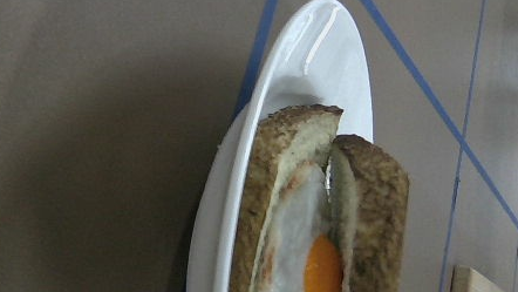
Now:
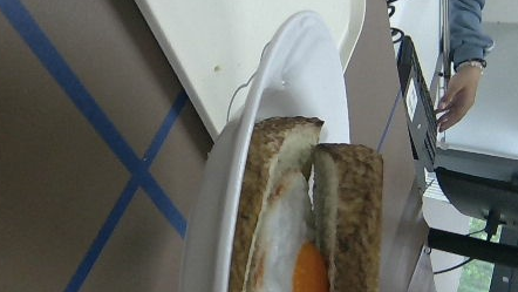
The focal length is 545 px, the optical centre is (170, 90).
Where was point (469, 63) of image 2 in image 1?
out of view
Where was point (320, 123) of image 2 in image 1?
moved
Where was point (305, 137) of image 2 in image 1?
moved
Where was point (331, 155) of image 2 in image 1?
moved
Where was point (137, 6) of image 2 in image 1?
out of view
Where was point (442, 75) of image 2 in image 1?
out of view
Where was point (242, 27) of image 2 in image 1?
out of view
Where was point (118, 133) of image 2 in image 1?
out of view
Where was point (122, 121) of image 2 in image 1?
out of view
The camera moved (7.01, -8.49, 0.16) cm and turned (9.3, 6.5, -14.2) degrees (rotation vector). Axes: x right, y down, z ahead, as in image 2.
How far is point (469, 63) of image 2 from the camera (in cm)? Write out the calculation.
Same point in image 1: out of view, so can't triangulate
Estimated depth ≈ 140.2 cm
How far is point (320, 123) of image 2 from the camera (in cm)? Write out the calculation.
Same point in image 1: it moved, so can't triangulate
Estimated depth ≈ 23.9 cm
